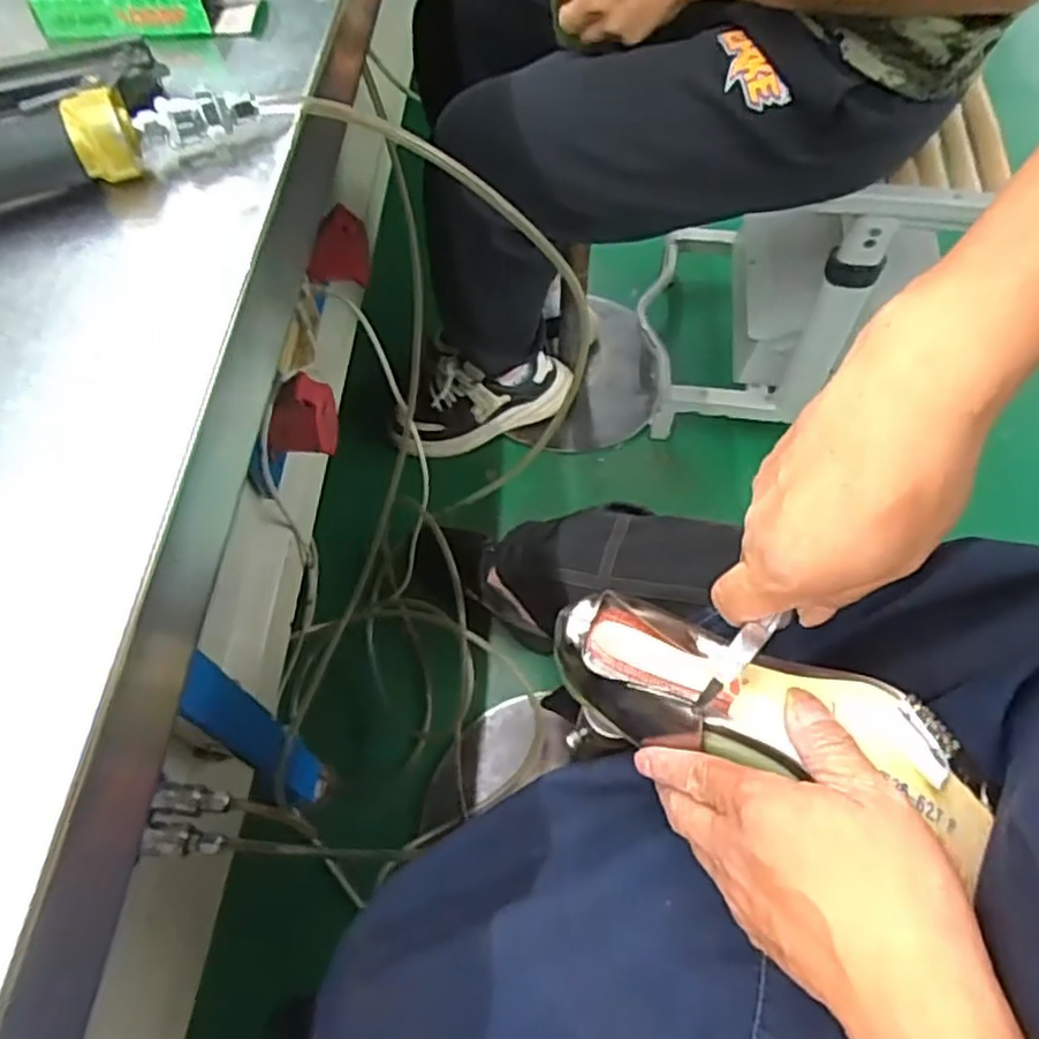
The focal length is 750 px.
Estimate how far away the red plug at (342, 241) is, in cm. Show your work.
Endpoints: (338, 204), (338, 282)
Real span ≈ 9.2 cm
Apparent span = 282 − 204 = 78 px
Depth = focal length × real span / apparent span = 750 × 9.2 / 78 = 88.5 cm
